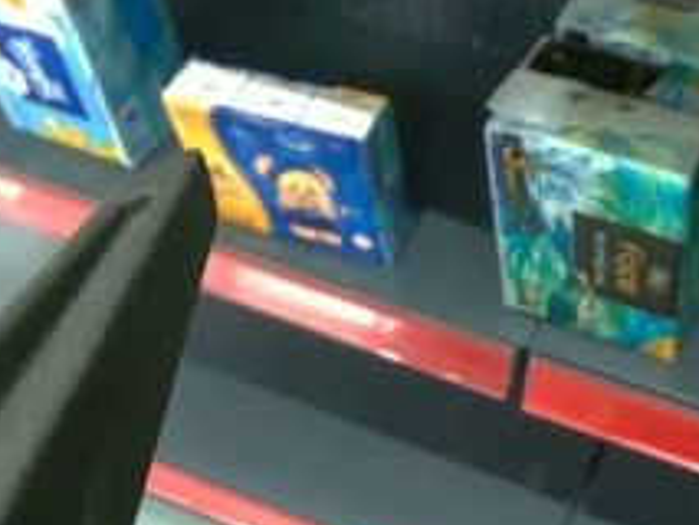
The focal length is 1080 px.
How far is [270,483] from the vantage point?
1.054 meters

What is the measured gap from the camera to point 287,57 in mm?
932

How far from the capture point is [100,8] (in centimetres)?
80.4

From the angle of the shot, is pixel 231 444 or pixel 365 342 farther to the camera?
pixel 231 444

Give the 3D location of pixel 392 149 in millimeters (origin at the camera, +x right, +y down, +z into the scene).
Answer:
(31, -77, 745)

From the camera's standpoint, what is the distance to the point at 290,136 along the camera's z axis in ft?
2.371

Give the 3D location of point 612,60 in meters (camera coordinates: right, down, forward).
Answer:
(0.158, -0.122, 0.637)

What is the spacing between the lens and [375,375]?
3.707 feet

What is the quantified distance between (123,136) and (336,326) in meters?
0.223

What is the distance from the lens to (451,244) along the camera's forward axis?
0.796 m

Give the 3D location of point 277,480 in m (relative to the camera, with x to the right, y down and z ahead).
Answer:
(-0.062, 0.205, 1.056)

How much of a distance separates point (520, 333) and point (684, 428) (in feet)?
0.420

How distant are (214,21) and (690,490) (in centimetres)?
61.6

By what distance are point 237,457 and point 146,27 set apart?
430mm

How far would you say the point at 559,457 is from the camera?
104.6 cm

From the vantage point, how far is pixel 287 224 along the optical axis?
79.8cm

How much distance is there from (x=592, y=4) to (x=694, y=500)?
1.782 ft

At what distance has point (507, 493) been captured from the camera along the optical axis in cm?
102.7

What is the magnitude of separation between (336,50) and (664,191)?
0.406 meters
